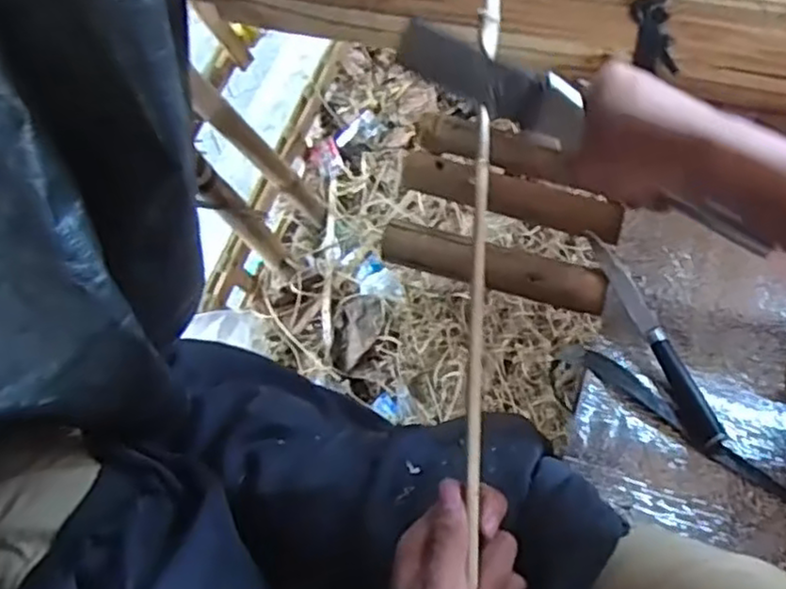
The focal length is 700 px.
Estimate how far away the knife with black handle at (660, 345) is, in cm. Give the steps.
Opposite edges: (588, 237), (716, 446)
Actual span: about 22.4 cm
Span in pixels = sqrt((716 - 588)^2 + (446 - 237)^2) = 245 px
Depth = focal length * actual span / span in pixels = 700 * 22.4 / 245 = 64.0 cm
